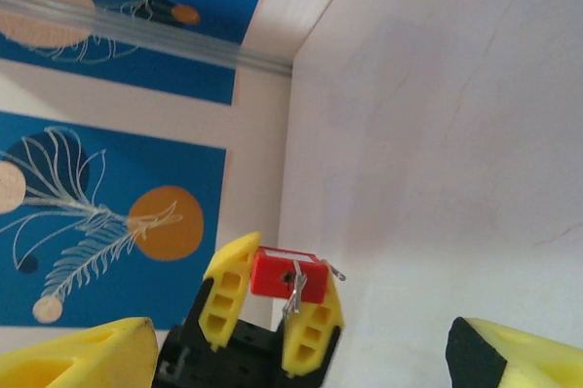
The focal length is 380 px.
I need to know whether the red lock at 273,263 is less than 6 inches from the hand's fingertips. -> yes
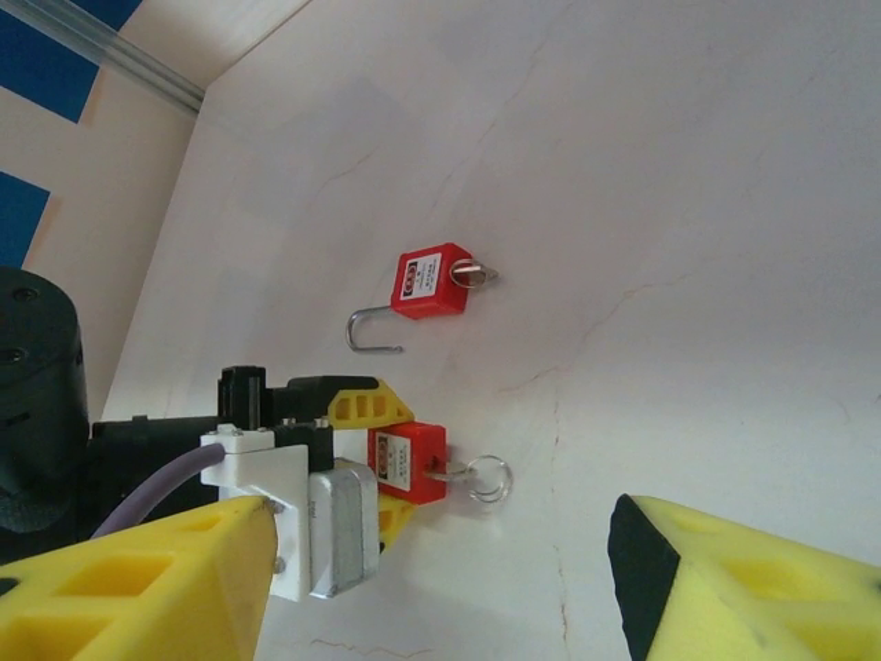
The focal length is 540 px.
I need to know whether the white label at 423,269 is less than 19 inches from the hand's fingertips. -> yes
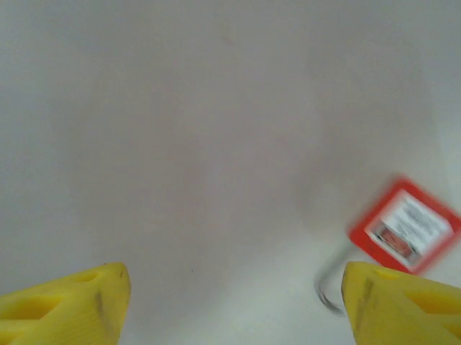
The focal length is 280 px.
I need to know whether the red boxy padlock at 408,228 is less than 2 inches from the hand's fingertips. -> no
